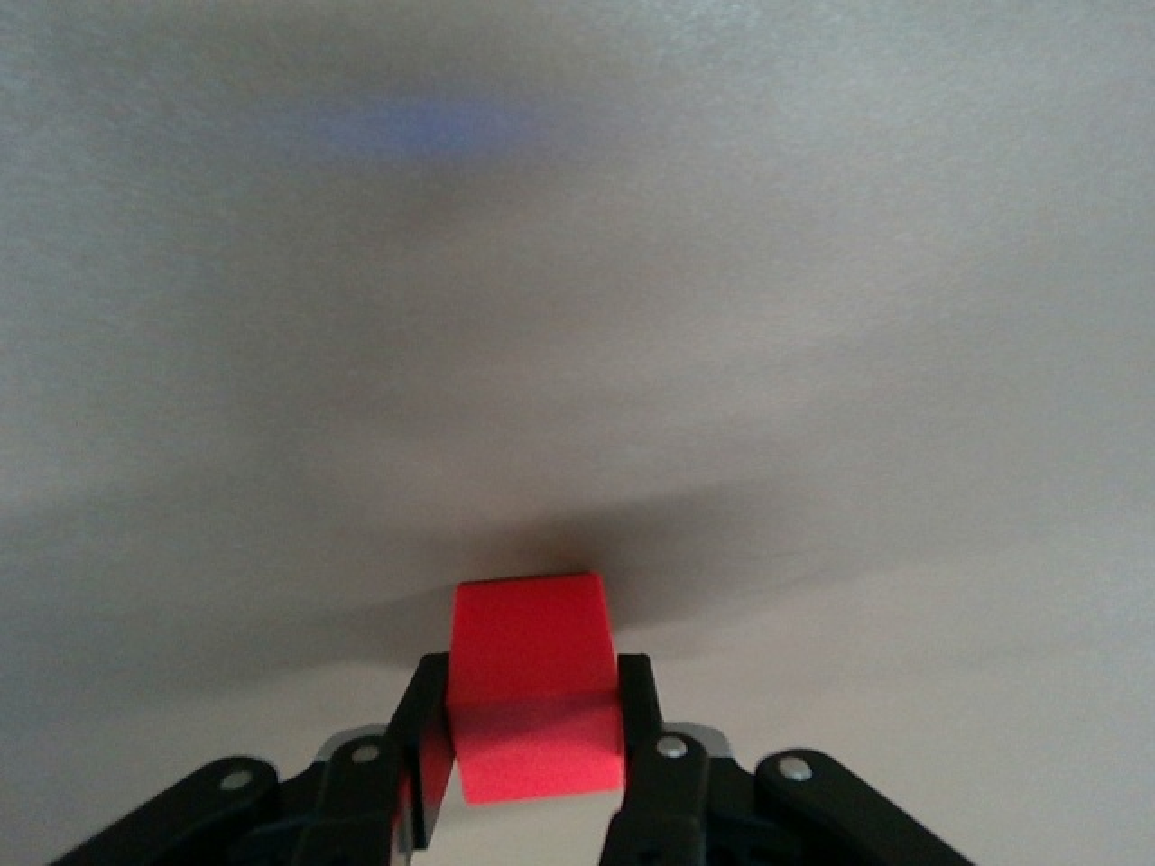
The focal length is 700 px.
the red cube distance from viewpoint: 14.3 centimeters
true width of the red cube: 3.5 centimeters
